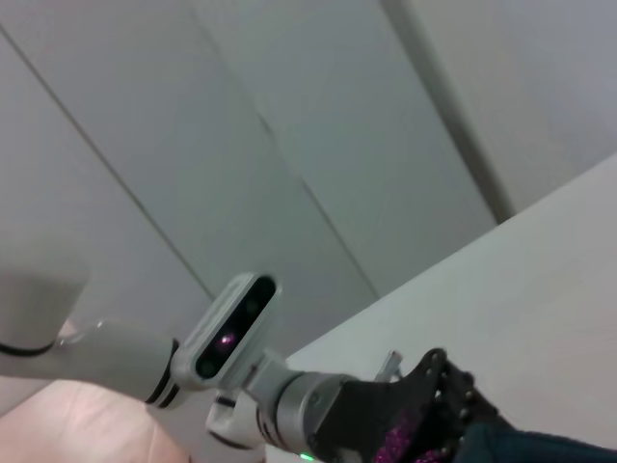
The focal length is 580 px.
point (325, 272) camera distance: 4.9 ft
point (252, 114) distance from lens: 4.4 ft
real distance point (473, 164) to point (391, 61): 1.0 ft
viewer distance to point (391, 61): 4.2 ft
spatial distance point (325, 272) to point (252, 114): 1.4 ft
